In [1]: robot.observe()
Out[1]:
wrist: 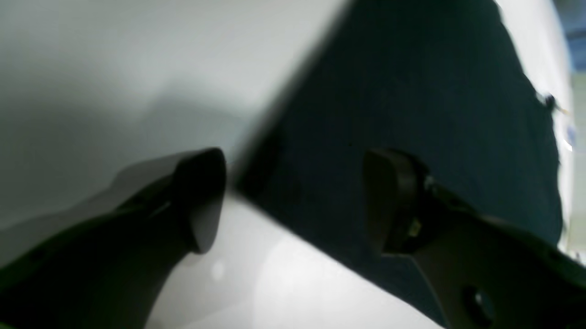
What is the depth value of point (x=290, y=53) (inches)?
5.2 inches
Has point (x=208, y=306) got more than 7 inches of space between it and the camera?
no
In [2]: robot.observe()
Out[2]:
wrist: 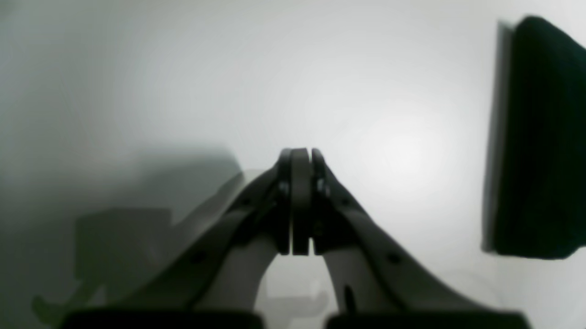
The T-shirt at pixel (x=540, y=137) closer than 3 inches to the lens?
no
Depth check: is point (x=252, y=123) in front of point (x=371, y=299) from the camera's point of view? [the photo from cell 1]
yes
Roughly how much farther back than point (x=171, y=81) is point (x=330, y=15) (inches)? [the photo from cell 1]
2.1 inches
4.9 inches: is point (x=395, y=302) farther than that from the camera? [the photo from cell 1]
yes
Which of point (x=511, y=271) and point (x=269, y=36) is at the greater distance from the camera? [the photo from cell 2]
point (x=511, y=271)
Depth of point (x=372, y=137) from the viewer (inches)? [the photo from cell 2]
6.3 inches
